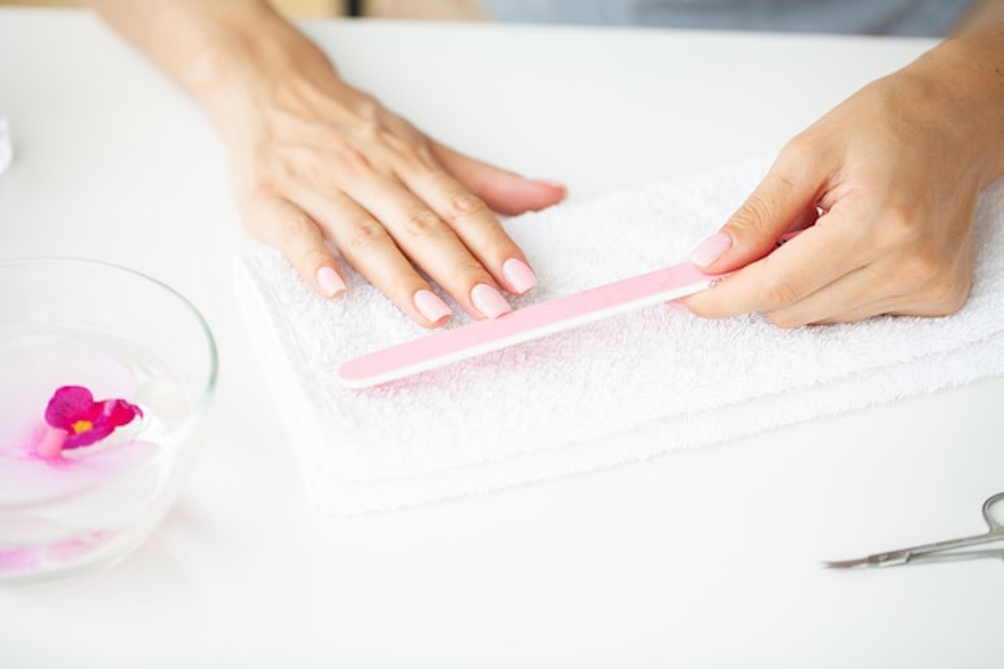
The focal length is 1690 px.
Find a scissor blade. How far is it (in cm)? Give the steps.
Pixel: (871, 560)
Endpoints: (823, 565), (908, 557)
Size in the image = √((908 - 823)² + (565 - 557)²) = 85 px
Physical size ≈ 2.6 cm
Distance = focal length × physical size / size in the image = 1690 × 2.6 / 85 = 51.7 cm
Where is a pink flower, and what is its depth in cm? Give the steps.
Pixel: (82, 419)
Endpoints: (42, 438), (137, 406)
Size in the image = √((137 - 42)² + (438 - 406)²) = 100 px
Physical size ≈ 2.9 cm
Distance = focal length × physical size / size in the image = 1690 × 2.9 / 100 = 49.0 cm
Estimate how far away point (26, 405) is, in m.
0.506
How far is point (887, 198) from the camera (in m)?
0.564
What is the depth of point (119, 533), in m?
0.480
